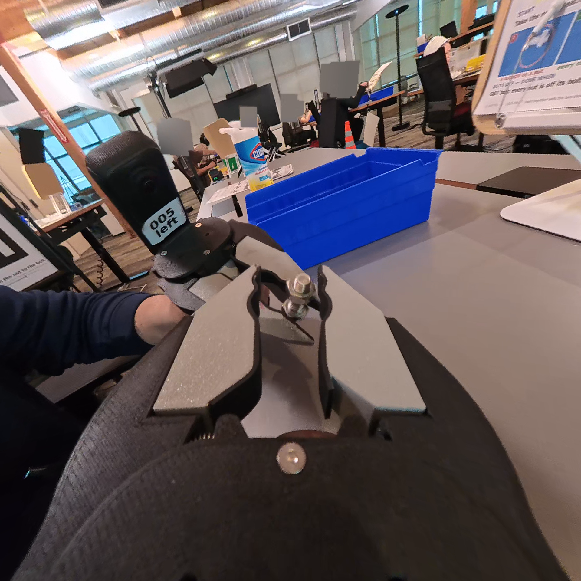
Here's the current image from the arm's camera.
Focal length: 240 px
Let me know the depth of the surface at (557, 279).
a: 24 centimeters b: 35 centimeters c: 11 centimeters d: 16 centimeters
a: 24 centimeters
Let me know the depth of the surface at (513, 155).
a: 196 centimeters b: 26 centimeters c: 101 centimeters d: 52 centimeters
d: 52 centimeters
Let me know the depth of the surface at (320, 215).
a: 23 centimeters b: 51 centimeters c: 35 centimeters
c: 35 centimeters
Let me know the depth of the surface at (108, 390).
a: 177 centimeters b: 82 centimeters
b: 82 centimeters
